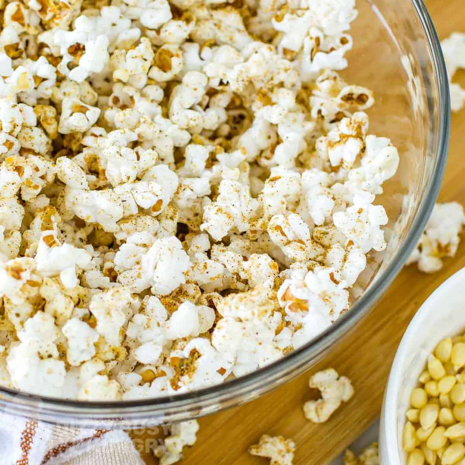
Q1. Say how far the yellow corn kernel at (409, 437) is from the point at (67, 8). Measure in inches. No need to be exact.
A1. 9 inches.

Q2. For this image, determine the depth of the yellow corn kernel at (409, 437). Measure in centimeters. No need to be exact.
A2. 43 centimeters.

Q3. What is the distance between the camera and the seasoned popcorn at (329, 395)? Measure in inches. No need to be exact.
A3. 17 inches.

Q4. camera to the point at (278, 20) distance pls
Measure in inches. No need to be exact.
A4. 17 inches.

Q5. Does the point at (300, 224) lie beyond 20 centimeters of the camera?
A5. Yes.

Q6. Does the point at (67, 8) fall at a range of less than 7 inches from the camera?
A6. No.

